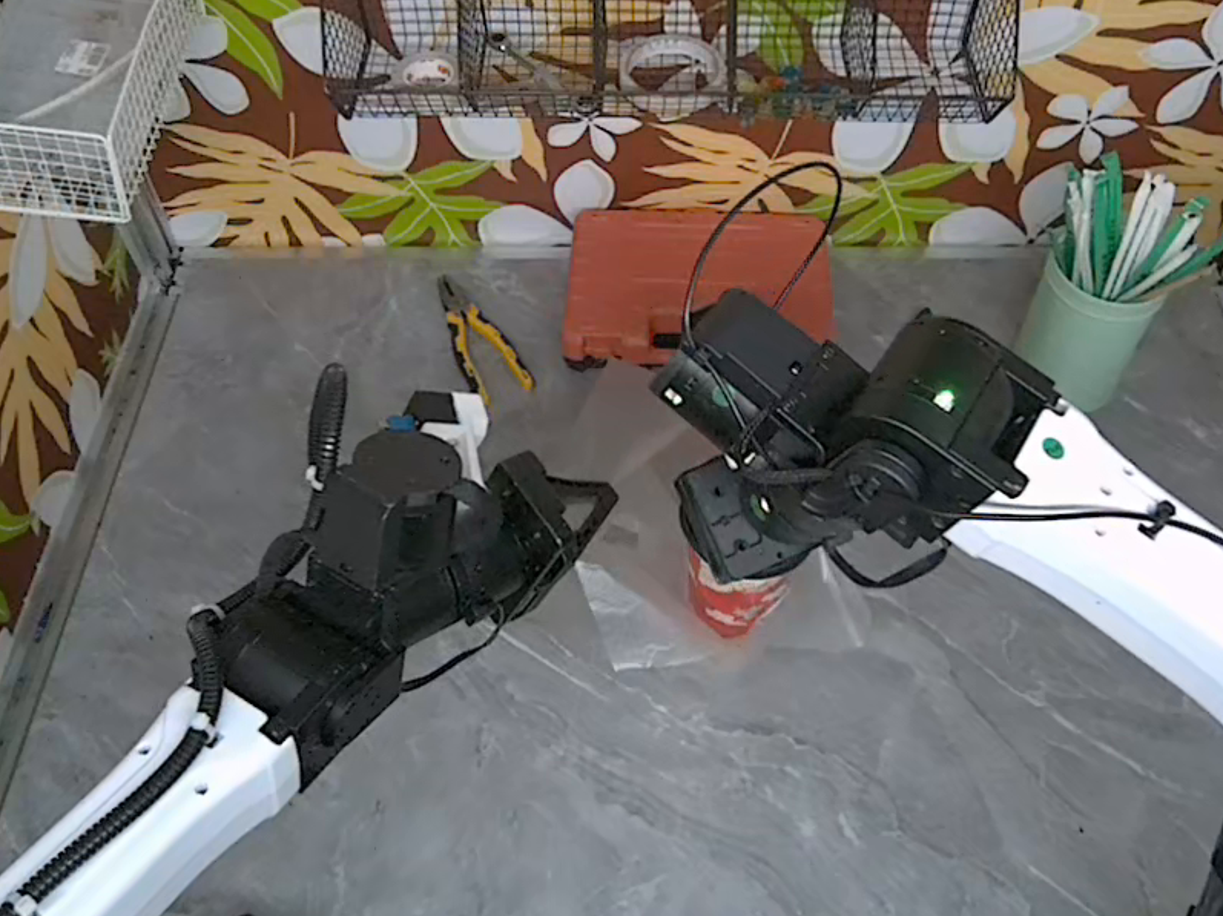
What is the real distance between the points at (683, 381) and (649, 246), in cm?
69.2
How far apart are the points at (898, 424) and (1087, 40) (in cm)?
76.6
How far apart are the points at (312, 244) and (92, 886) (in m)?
0.897
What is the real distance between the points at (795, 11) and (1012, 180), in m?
0.340
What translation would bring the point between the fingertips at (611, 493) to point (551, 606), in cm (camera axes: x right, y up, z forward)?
-3.7, -6.7, -4.2
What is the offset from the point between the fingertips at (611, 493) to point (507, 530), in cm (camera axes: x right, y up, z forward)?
-5.9, -1.1, -9.4
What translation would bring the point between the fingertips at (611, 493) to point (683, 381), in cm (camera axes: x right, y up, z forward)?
3.9, 7.8, -23.5
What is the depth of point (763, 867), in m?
0.837
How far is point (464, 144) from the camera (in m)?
1.164
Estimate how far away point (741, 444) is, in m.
0.521
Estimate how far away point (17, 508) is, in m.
1.008
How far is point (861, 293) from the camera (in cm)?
124.1
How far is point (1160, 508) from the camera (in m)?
0.452
